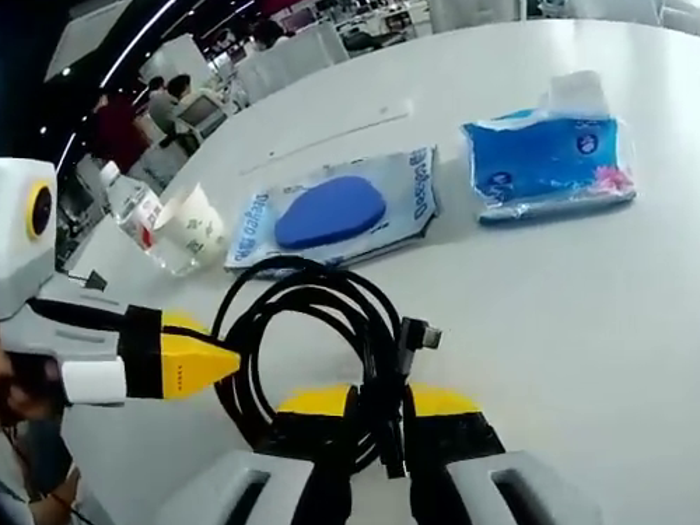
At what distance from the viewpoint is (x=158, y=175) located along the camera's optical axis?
12.228ft

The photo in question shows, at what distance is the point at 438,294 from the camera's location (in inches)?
7.37

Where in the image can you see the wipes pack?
(336,213)

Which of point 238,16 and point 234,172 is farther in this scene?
point 238,16

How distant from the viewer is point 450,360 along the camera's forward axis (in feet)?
0.52

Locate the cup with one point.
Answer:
(199, 227)

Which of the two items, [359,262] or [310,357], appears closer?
[310,357]

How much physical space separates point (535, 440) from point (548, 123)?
21.0cm

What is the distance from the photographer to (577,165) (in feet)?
0.55

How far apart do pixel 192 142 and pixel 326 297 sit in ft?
10.55

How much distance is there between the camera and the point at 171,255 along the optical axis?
0.33 m

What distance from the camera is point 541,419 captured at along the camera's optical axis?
0.11m

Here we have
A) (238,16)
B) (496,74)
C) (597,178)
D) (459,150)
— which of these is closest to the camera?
(597,178)

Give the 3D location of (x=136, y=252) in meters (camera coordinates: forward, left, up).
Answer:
(0.550, 0.493, 0.018)

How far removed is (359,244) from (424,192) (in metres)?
0.07

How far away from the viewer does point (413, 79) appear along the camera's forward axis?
1.505 ft

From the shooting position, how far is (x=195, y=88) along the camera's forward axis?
213.6cm

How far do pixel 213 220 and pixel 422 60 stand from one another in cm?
54.8

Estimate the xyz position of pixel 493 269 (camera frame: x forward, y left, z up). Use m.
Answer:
(0.180, -0.095, -0.005)
